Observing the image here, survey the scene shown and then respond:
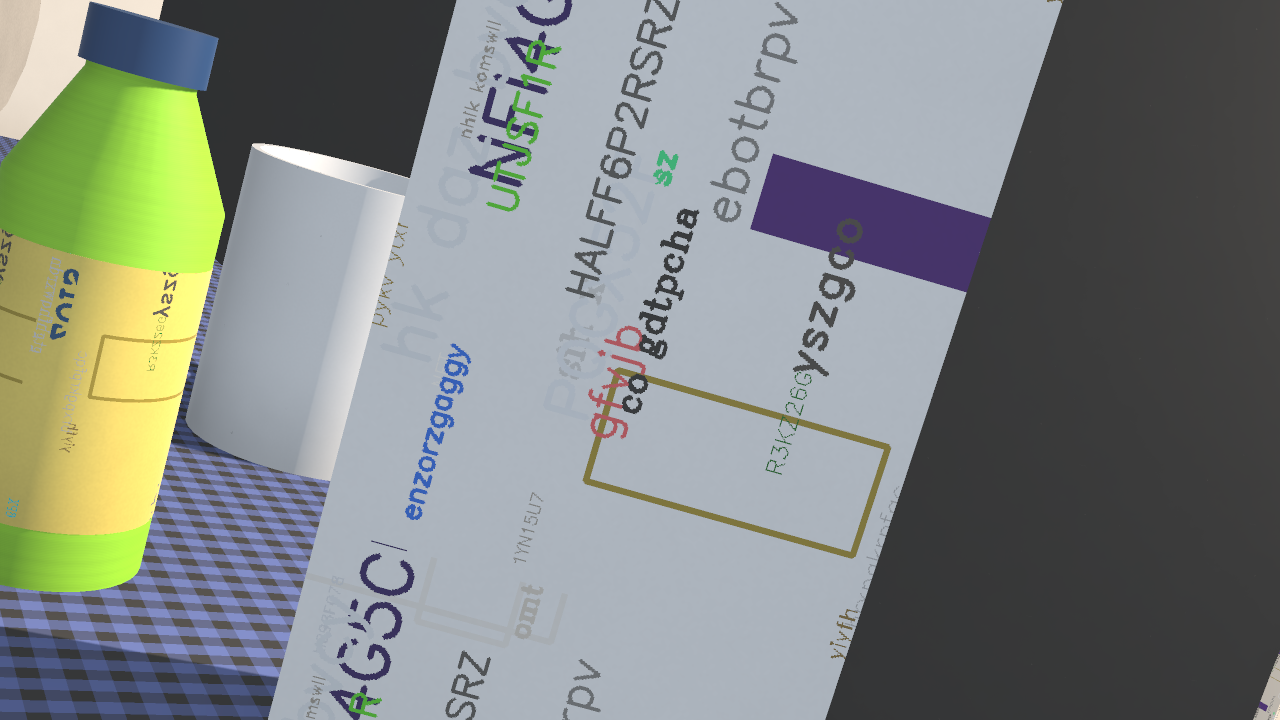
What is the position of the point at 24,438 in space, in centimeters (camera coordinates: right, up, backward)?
(-14.4, -1.8, -32.6)

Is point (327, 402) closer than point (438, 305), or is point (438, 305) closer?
point (438, 305)

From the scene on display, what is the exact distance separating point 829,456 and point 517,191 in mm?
47

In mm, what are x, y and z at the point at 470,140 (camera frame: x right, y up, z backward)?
(-19, 24, -156)

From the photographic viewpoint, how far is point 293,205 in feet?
1.531

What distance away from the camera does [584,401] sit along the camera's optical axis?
16.1 centimetres

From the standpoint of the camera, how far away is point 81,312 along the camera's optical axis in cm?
32.2

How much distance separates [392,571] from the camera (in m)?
0.164

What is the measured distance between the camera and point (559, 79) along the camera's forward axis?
15.5 cm

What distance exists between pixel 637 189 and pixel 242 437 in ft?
1.155

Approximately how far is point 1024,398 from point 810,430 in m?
2.474

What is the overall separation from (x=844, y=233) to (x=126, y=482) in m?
0.240

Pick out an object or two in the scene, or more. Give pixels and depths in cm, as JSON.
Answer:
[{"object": "mug", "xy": [294, 308], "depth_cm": 47.0}]

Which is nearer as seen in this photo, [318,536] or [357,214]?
[318,536]

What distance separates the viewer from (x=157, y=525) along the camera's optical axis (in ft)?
1.305

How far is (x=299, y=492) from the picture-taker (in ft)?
1.516

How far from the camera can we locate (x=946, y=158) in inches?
6.17

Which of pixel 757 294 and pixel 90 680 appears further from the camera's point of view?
pixel 90 680
